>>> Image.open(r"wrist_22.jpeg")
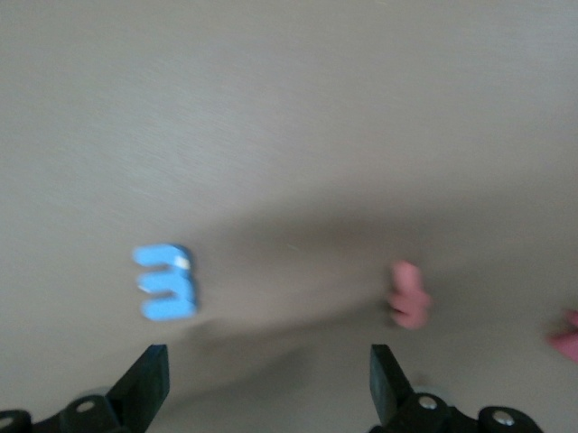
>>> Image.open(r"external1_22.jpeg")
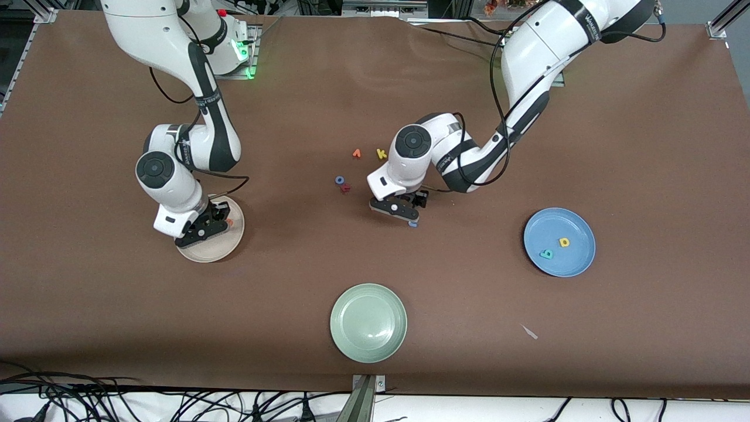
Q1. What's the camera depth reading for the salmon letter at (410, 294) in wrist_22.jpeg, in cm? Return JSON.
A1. {"result_cm": 18}

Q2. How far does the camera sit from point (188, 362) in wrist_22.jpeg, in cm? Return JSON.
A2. {"result_cm": 18}

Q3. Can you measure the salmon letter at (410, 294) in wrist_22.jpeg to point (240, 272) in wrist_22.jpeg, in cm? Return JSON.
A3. {"result_cm": 9}

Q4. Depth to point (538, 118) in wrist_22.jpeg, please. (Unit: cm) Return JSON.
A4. {"result_cm": 18}

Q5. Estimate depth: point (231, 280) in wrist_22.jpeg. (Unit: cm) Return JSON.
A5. {"result_cm": 18}

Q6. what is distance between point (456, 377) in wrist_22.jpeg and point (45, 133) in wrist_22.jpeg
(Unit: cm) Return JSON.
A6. {"result_cm": 25}

